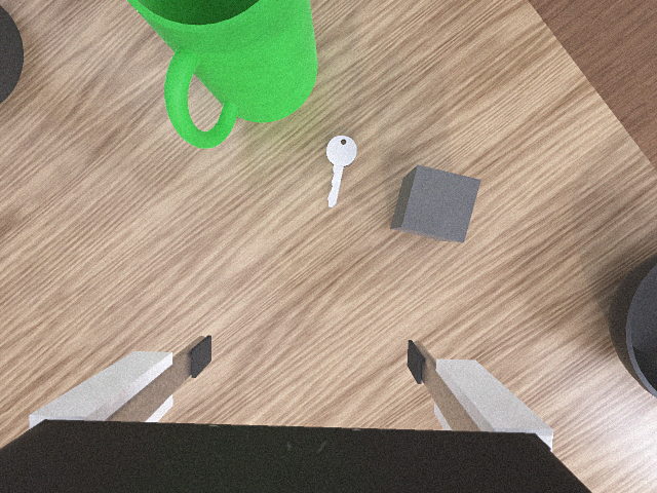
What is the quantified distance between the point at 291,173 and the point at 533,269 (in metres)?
0.191

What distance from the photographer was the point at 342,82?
0.662 ft

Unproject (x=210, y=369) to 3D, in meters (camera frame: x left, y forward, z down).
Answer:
(0.091, 0.215, 0.095)

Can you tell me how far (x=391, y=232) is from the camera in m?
0.205

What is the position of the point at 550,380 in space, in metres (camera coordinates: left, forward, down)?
(-0.164, 0.204, 0.099)

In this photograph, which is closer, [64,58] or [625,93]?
[64,58]

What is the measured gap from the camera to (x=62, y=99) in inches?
8.30

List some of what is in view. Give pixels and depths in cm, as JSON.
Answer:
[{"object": "mug", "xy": [234, 59], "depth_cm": 13.2}, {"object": "key", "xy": [339, 161], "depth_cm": 20.1}, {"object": "cube", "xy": [435, 204], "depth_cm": 16.5}]

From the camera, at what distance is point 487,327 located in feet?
0.672

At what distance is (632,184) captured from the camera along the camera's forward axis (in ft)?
0.644

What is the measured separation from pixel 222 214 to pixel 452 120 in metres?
0.182

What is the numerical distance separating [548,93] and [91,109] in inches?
13.21

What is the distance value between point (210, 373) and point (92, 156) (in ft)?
0.621

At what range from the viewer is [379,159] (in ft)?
0.666

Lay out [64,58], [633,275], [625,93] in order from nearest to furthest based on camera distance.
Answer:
[633,275] → [64,58] → [625,93]

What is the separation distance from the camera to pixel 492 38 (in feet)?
0.643

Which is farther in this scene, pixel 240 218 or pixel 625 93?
pixel 625 93

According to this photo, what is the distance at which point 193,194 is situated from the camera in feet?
0.688
